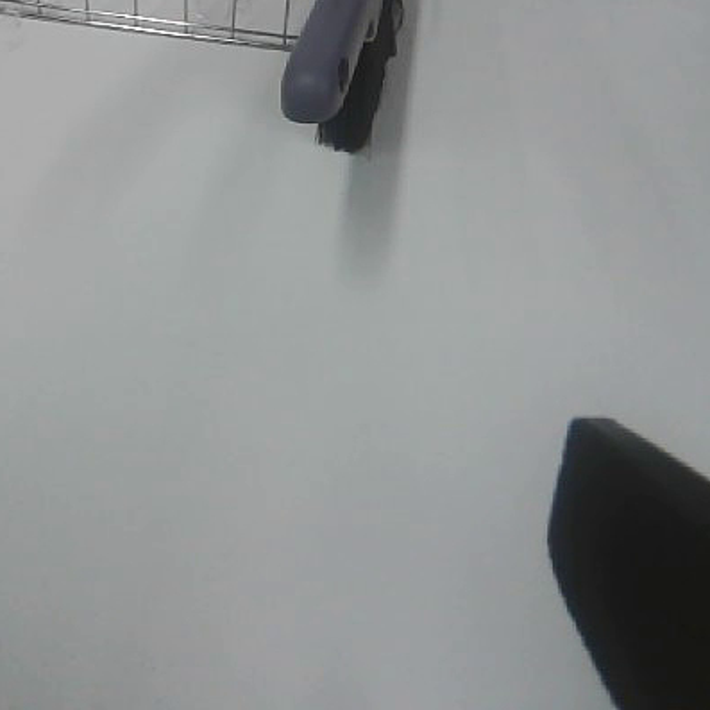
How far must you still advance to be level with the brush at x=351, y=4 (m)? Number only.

0.370

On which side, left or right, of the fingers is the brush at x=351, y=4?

right

